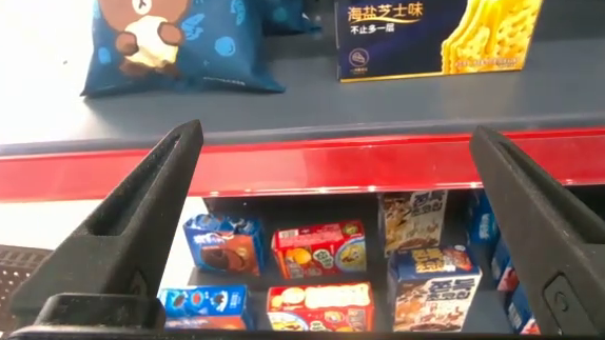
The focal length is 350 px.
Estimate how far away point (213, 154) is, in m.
0.264
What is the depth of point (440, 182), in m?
0.260
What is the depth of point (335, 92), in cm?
31.0
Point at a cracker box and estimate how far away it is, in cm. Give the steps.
Position in the image: (442, 19)
Opposite edges: (335, 21), (537, 21)
Span in pixels = 537 − 335 = 202 px
True span ≈ 16.4 cm
Depth = focal length × true span ÷ span in pixels = 350 × 16.4 ÷ 202 = 28.4 cm
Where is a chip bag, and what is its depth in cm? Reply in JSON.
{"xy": [172, 24], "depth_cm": 28.0}
